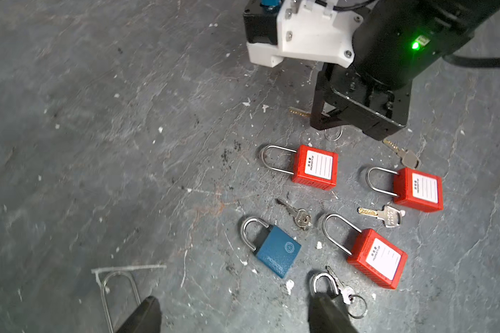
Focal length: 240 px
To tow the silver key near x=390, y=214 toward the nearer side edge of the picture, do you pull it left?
No

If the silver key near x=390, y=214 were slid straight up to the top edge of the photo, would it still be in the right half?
Yes

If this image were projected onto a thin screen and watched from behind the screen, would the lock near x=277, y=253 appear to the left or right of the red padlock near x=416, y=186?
Right

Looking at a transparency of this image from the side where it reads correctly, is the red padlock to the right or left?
Right

